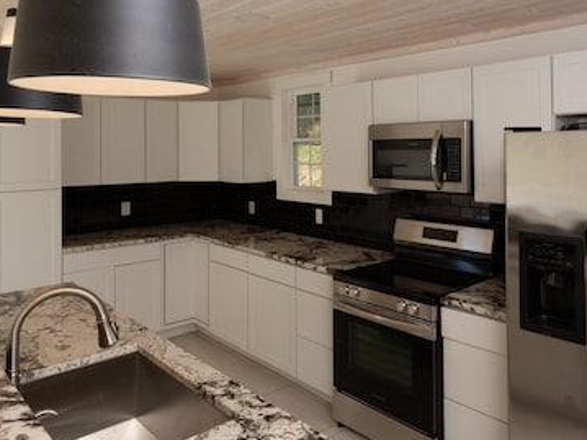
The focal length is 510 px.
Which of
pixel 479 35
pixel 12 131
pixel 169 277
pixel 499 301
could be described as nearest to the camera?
pixel 499 301

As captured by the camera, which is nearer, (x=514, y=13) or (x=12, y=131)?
(x=514, y=13)

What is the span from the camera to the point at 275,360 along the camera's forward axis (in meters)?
3.79

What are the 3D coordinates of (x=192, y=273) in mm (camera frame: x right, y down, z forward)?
(-885, 474, 4739)

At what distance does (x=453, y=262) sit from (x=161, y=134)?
3005 millimetres

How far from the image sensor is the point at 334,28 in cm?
290

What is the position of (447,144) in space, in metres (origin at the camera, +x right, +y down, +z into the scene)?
(0.86, -0.42, 2.71)

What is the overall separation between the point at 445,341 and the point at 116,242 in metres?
2.87

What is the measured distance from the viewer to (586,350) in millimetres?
1862

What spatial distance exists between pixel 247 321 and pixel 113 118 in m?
2.09

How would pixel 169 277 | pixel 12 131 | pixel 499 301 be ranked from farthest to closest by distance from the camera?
pixel 169 277
pixel 12 131
pixel 499 301

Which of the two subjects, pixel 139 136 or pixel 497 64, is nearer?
pixel 497 64

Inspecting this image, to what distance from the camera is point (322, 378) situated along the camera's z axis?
11.0 feet

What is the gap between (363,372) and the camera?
2906 millimetres

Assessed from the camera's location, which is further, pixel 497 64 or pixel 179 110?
pixel 179 110

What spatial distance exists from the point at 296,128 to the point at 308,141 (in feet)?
0.59

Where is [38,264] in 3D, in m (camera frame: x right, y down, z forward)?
(-1.85, 0.31, 4.01)

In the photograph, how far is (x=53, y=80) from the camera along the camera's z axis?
0.79m

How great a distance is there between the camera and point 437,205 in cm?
319

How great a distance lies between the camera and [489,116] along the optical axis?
2531mm

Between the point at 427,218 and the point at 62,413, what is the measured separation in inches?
90.1

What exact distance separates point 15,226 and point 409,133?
290 cm

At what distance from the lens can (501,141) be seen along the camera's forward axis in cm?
250
